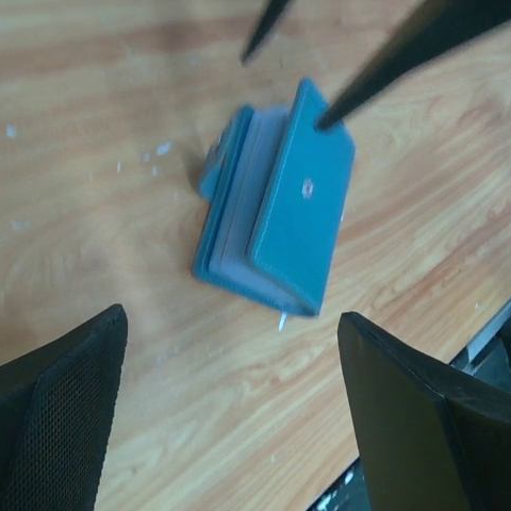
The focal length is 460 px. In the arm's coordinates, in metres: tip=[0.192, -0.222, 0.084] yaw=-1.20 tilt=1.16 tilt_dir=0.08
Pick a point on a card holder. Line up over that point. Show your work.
Card holder: pixel (273, 185)
Spot straight below the gripper: (141, 326)
Error right in the picture ≈ 0.040 m
Error up in the picture ≈ 0.065 m
Picture right, in the arm's axes = (cos(yaw), sin(yaw)) = (cos(-1.20), sin(-1.20)) = (0.362, -0.932)
Picture up, in the arm's axes = (-sin(yaw), cos(yaw)) = (0.932, 0.362)
Move = error right × picture right + error up × picture up = 0.040 × (0.362, -0.932) + 0.065 × (0.932, 0.362) = (0.075, -0.014) m
Goal = tip + move = (0.192, -0.222) + (0.075, -0.014) = (0.267, -0.236) m
Distance to move = √(0.075² + (-0.014)²) = 0.076 m
Lined up before moving (within 0.02 m)? 0.076 ≥ 0.02, so no
